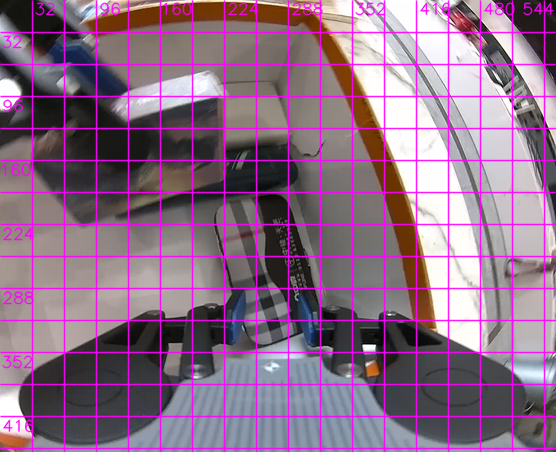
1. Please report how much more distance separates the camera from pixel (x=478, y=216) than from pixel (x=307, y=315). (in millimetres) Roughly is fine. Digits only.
939
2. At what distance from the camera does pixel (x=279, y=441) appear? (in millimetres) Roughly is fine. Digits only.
35
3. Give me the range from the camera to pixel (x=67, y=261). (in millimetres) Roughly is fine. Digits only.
162
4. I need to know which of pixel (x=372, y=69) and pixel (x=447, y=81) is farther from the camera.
pixel (x=447, y=81)
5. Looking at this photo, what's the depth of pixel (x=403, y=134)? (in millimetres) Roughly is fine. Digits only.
279
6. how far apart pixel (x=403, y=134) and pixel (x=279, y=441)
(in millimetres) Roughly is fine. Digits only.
334
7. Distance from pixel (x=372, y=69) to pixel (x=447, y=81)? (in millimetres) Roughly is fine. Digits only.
1375
